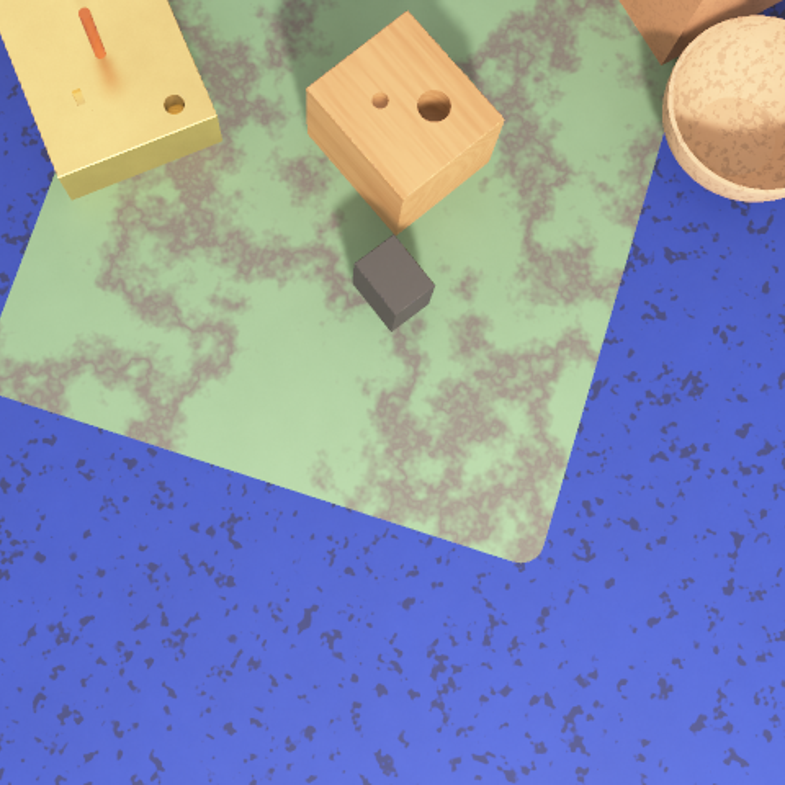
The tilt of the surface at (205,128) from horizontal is 89 degrees.
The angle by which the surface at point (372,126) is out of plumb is 90 degrees.
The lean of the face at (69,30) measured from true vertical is 90 degrees.
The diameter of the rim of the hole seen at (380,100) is 9 mm.
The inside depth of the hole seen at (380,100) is 5 mm.
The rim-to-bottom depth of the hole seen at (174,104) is 13 mm.
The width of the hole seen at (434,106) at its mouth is 17 mm.
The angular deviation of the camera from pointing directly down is 10 degrees.
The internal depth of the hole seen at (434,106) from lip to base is 22 mm.
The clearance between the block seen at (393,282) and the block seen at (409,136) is 11 mm.
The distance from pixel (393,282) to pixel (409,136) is 73 mm.
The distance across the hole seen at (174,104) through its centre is 11 mm.
